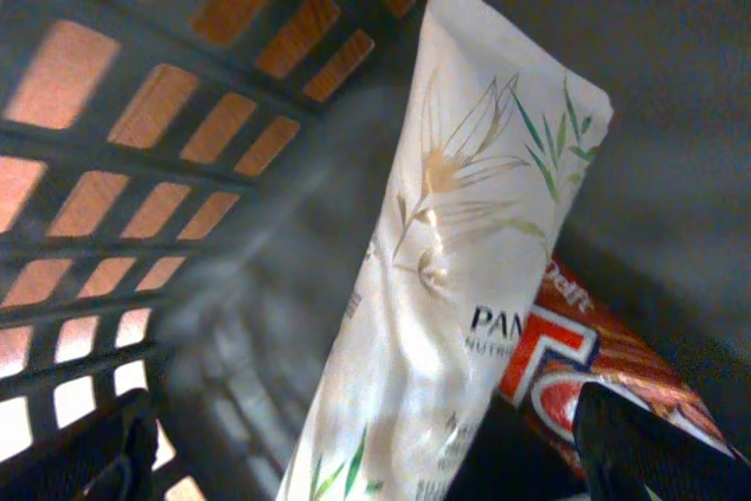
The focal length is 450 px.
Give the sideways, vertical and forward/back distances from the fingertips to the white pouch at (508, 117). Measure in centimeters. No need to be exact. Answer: Right by 3 cm / up by 5 cm / forward by 3 cm.
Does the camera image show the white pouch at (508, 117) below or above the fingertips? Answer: Above.
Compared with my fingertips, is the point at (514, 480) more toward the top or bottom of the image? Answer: Bottom.
